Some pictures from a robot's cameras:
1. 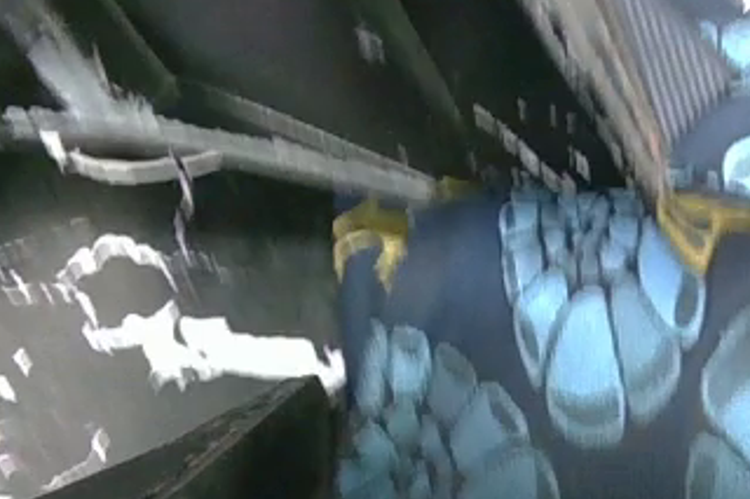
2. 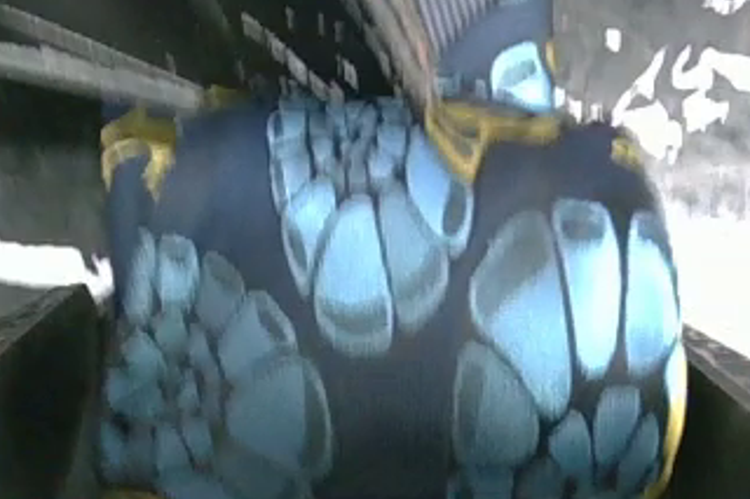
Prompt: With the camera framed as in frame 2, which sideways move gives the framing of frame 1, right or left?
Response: Left

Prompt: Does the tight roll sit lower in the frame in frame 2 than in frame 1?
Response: No

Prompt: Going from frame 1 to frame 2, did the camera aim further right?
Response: Yes

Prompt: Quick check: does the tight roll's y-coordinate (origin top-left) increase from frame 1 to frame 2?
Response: No

